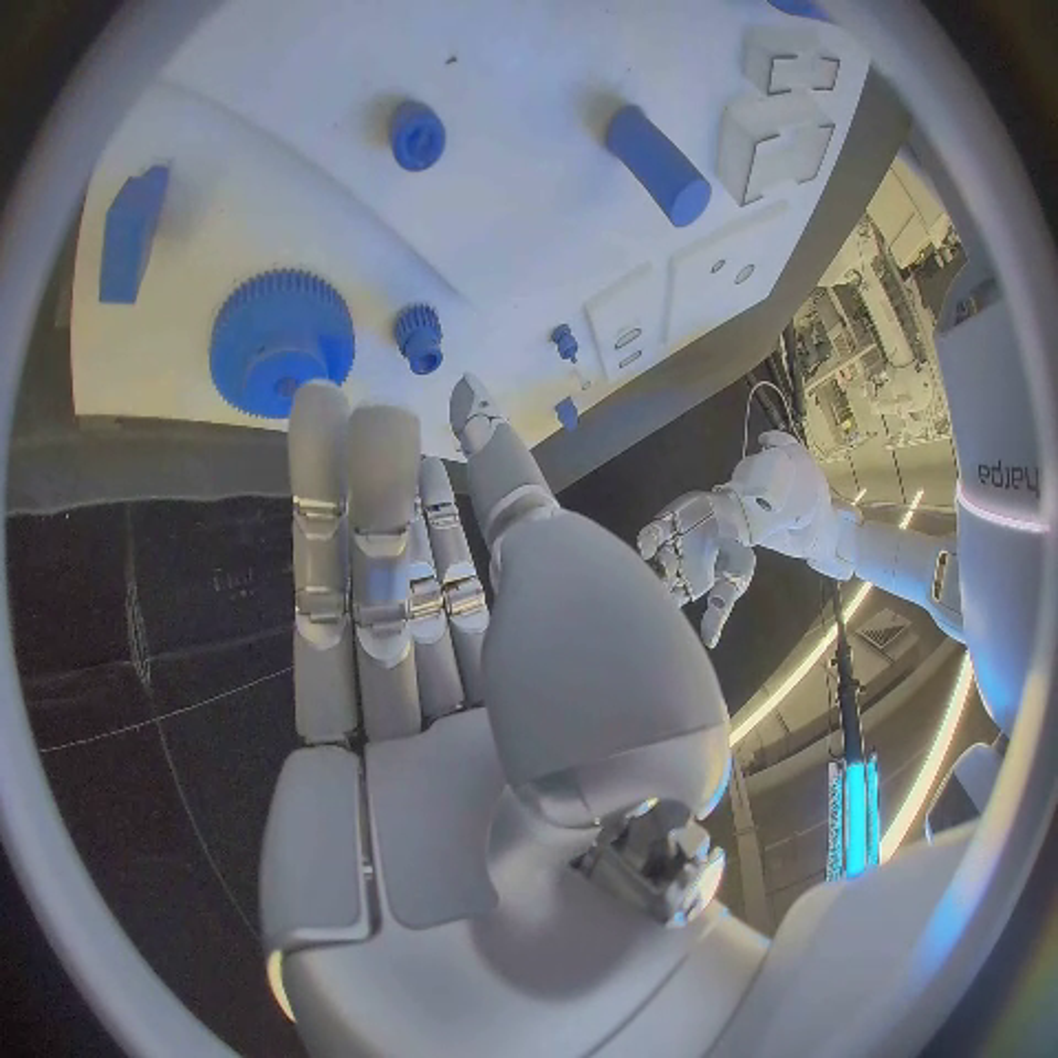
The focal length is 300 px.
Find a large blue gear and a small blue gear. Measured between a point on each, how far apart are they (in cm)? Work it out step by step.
Large blue gear: pixel (283, 336), depth ~ 7.5 cm
Small blue gear: pixel (417, 331), depth ~ 11.6 cm
Offset across the image ~ 4.0 cm
Depth offset = 11.6 - 7.5 = 4.1 cm
Straight-line distance = sqrt(offset across the image**2 + depth offset**2) = sqrt(4.0**2 + 4.1**2) = 5.7 cm
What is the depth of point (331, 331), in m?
0.090
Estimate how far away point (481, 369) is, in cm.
18.6
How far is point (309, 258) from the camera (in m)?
0.072
